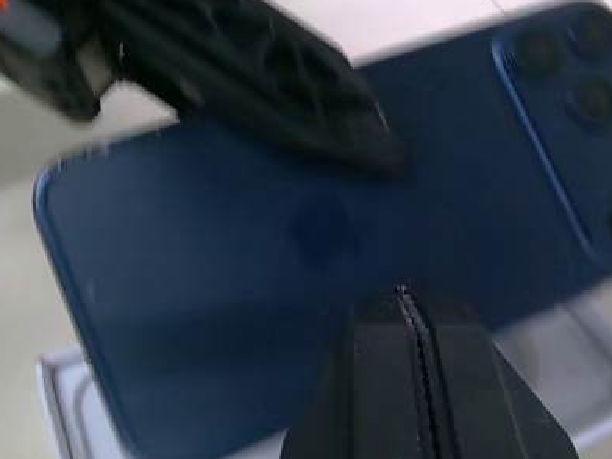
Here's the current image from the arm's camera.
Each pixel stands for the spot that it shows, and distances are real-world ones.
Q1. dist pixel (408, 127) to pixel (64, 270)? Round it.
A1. 8 cm

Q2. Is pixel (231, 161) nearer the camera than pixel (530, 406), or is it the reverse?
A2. pixel (530, 406)

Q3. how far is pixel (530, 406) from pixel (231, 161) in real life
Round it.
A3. 9 cm

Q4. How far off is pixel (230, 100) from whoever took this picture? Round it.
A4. 13 cm

